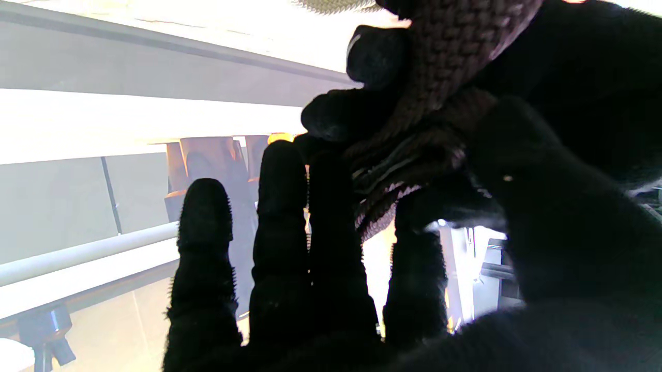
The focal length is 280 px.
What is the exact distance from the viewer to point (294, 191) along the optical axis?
0.345 feet

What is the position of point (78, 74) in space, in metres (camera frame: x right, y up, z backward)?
(-0.267, 0.118, -0.294)

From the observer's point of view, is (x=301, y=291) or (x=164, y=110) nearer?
(x=301, y=291)

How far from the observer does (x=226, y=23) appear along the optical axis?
1.139 feet

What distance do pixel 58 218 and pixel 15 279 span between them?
0.194 ft

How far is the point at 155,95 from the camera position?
13.69 inches

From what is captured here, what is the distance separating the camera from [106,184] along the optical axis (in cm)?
30.1

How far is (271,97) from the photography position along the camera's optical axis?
0.484 meters

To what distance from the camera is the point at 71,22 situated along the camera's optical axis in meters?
0.293

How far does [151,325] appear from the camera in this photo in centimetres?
31.4

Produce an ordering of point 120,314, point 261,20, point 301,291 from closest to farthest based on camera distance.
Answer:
1. point 301,291
2. point 120,314
3. point 261,20

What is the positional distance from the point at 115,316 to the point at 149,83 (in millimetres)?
267

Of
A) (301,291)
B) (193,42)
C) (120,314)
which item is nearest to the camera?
(301,291)

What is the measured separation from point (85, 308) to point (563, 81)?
0.406 m

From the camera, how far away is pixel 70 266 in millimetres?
271

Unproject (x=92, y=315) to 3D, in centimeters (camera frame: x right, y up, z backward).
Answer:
(-23.8, -13.0, -27.8)

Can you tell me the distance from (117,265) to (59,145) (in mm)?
133

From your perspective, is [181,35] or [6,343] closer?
[6,343]

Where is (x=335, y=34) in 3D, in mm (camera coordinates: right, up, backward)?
(7, 224, -415)

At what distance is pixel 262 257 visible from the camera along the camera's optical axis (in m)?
0.100

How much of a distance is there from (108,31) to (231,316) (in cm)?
38.3

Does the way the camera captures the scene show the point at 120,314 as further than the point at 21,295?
Yes

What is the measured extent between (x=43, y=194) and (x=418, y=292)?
0.343 metres
